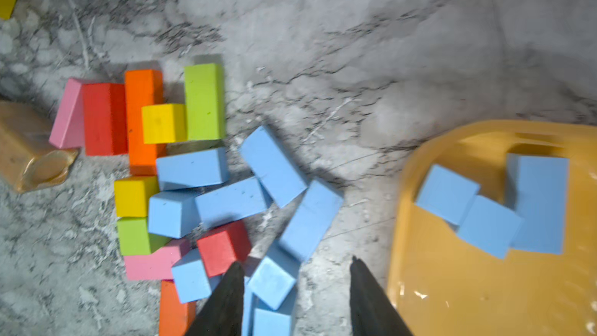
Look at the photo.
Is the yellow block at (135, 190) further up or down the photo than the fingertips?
The yellow block at (135, 190) is further up in the photo.
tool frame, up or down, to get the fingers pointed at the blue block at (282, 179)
Move the gripper down.
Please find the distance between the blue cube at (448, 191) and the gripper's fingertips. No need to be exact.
About 123 mm from the blue cube at (448, 191).
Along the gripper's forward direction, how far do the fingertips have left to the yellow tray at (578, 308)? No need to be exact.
About 50 mm, forward only.
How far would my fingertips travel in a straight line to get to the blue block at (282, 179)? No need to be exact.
Something like 117 mm.
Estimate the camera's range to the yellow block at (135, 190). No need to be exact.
About 220 mm from the camera.
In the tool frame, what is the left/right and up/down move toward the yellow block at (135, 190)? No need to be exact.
It's 142 mm left and 52 mm down.
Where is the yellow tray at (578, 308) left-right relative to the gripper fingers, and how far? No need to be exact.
Approximately 198 mm right.
